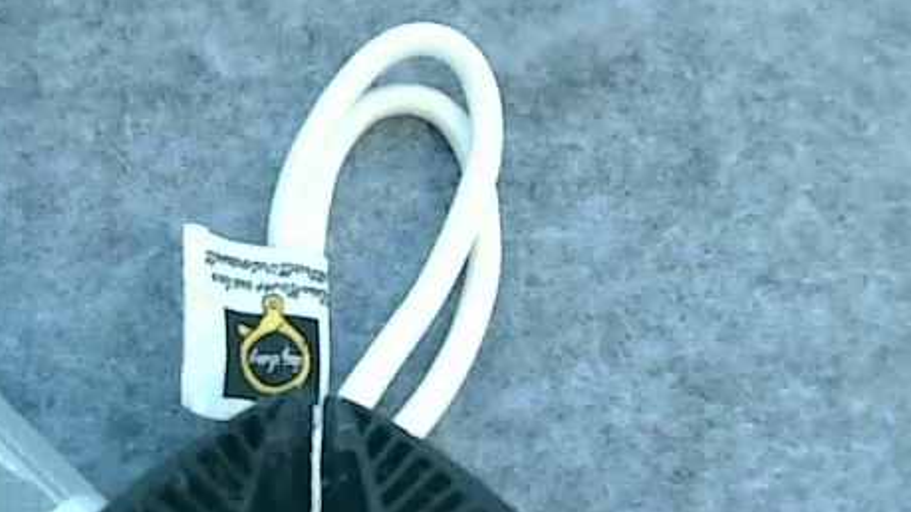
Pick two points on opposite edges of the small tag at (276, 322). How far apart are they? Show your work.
True size ≈ 2.3 cm
Edges: (186, 321), (329, 323)
Size in pixels = √((329 - 186)² + (323 - 321)²) = 143 px
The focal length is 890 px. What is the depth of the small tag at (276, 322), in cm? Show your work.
Depth = focal length · true size / size in pixels = 890 · 2.3 / 143 = 14.3 cm
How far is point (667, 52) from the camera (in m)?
0.170
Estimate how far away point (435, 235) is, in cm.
16.0
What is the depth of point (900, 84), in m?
0.169
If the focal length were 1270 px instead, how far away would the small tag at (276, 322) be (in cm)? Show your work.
Depth = focal length · true size / size in pixels = 1270 · 2.3 / 143 = 20.4 cm
